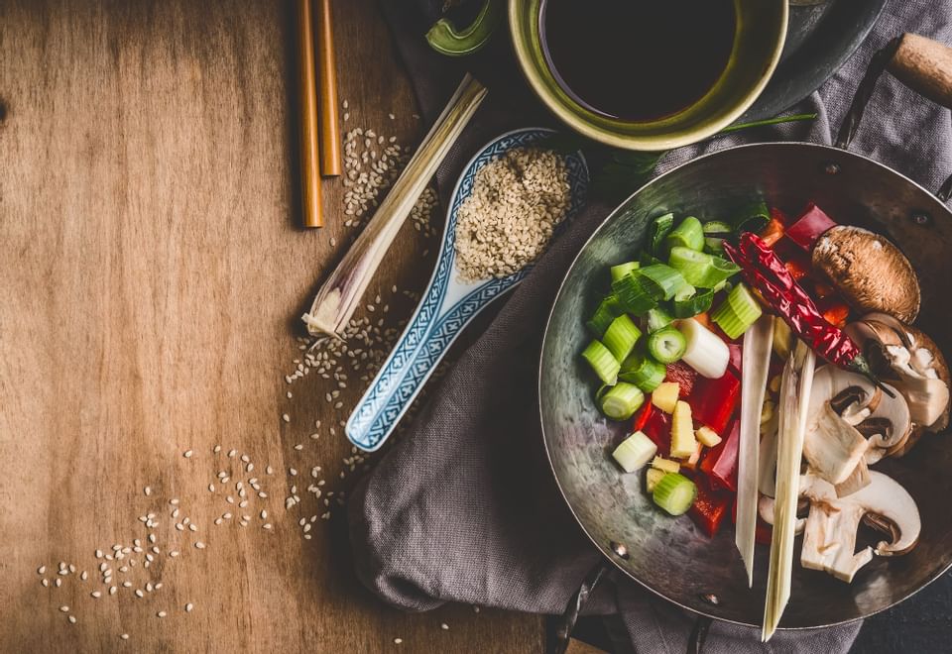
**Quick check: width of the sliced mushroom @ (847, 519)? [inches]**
1.8

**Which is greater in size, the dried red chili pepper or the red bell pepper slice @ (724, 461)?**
dried red chili pepper

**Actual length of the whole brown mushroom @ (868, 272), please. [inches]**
1.8

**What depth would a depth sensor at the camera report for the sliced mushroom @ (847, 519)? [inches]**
15.5

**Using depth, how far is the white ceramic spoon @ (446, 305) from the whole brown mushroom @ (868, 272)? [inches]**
6.5

